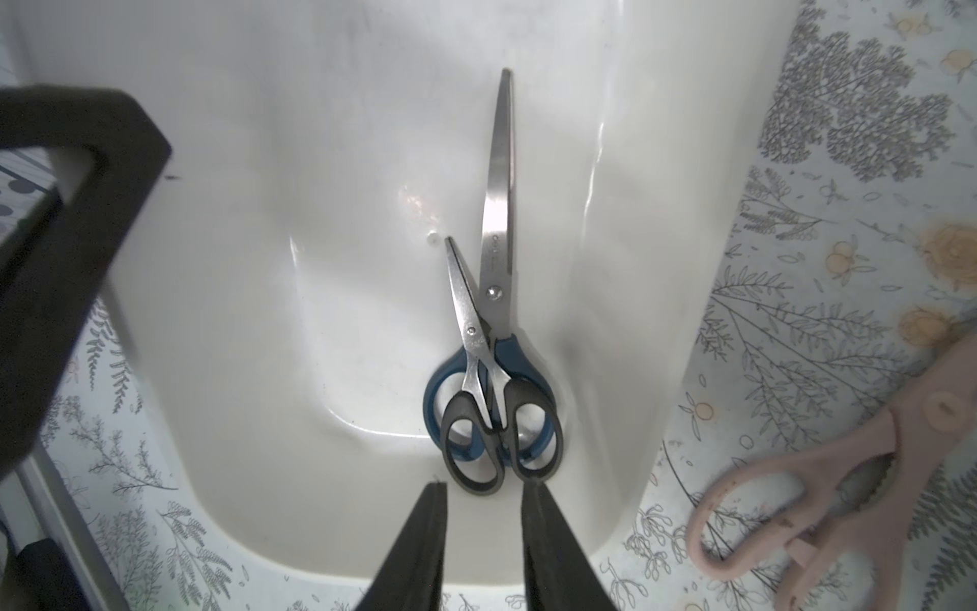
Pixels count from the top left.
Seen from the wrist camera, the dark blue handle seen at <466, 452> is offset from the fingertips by 1 cm left.
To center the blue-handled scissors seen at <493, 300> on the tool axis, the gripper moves 0 cm right and 2 cm up.
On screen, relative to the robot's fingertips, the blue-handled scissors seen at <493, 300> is higher.
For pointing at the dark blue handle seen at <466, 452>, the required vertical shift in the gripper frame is down.
